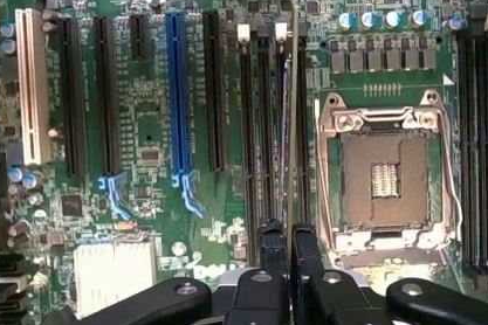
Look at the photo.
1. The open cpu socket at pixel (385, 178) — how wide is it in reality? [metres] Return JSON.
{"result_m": 0.077}
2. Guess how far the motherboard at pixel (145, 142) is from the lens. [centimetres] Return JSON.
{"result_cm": 26.7}
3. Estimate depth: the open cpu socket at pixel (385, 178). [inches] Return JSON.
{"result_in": 10.4}
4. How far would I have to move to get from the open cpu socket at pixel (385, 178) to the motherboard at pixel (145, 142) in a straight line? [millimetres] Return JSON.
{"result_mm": 140}
